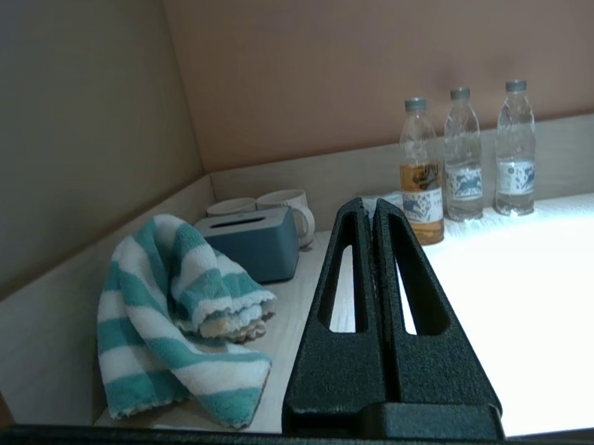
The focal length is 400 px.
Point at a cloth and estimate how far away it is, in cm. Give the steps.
Pixel: (184, 303)
Edges: (179, 400), (192, 226)
Size in pixels = √((192 - 179)² + (400 - 226)²) = 174 px
Actual size ≈ 16.9 cm
Distance from the camera = focal length · actual size / size in pixels = 400 · 16.9 / 174 = 38.9 cm
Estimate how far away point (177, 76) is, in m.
0.70
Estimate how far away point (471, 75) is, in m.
0.72
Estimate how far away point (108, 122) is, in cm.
48.9
